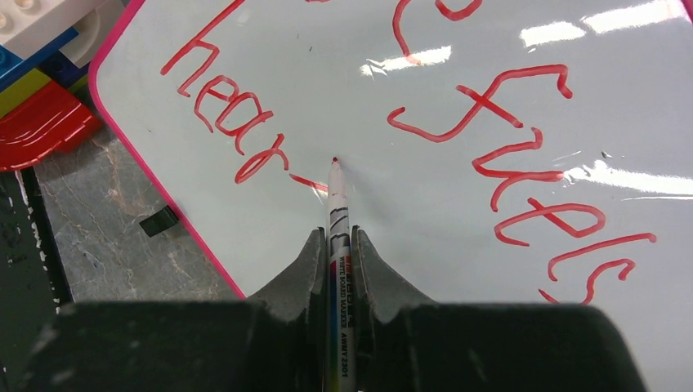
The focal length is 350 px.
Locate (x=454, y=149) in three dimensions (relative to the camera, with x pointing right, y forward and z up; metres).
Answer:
(0.053, 0.168, 0.023)

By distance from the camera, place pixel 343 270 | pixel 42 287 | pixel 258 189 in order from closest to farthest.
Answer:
pixel 343 270 → pixel 258 189 → pixel 42 287

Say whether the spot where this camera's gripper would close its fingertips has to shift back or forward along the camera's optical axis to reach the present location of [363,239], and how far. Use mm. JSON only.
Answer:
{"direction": "back", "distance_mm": 22}

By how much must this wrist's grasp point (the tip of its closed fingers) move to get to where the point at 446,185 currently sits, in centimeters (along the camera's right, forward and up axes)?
(5.2, 2.6, 2.2)

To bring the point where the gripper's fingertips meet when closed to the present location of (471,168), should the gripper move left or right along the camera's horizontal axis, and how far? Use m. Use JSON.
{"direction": "right", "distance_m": 0.062}

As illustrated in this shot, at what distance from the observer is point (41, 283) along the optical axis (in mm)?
243

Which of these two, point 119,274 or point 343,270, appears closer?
point 343,270

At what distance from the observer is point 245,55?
0.186 m

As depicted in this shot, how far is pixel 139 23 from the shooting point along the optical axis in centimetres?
19.9

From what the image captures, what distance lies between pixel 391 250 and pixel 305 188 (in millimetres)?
60

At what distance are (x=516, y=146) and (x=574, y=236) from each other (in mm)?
51

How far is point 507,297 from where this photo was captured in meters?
0.186

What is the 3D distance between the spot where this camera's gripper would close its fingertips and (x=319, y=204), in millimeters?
56

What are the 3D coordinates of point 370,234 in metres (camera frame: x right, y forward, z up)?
(0.015, 0.199, -0.021)

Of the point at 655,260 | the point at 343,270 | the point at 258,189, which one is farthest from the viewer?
the point at 258,189

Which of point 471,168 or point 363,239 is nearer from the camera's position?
point 363,239

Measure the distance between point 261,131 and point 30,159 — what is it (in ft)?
0.508

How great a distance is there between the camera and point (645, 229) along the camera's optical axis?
155 millimetres

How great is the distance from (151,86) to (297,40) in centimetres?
10.1

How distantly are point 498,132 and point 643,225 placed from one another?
0.247 ft

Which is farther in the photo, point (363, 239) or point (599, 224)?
point (599, 224)

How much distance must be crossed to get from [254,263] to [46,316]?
0.152m

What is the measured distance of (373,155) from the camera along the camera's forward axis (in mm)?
182

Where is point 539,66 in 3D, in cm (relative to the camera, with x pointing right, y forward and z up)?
(8.1, 14.6, 5.4)

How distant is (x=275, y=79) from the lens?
18.5 centimetres

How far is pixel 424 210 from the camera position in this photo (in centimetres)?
18.4

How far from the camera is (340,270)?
0.127 metres
